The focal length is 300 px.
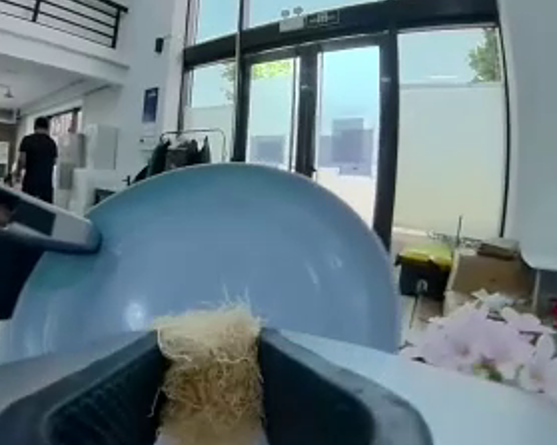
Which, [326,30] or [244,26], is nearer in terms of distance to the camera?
[326,30]

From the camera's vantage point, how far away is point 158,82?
10.949ft

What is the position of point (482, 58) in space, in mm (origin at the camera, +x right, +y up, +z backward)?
(1718, 1243, -2099)

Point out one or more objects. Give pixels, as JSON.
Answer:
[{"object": "sponge", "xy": [212, 402]}, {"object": "plate", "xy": [218, 246]}]

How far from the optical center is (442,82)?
227.7 centimetres

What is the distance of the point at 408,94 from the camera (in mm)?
2420

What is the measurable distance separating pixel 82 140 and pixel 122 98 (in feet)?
3.044

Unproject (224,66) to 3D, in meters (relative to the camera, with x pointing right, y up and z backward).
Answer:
(-0.584, 1.825, -3.199)

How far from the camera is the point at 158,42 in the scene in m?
3.269

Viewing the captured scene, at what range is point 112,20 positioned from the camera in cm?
349.1

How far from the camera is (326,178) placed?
2.824 metres

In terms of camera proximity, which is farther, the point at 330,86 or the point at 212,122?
the point at 212,122

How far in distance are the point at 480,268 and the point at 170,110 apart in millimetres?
3477

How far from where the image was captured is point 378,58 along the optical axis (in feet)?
8.135

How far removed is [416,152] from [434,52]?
87.1 cm

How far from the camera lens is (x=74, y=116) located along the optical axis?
473.7 cm

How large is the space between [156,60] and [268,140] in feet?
6.308
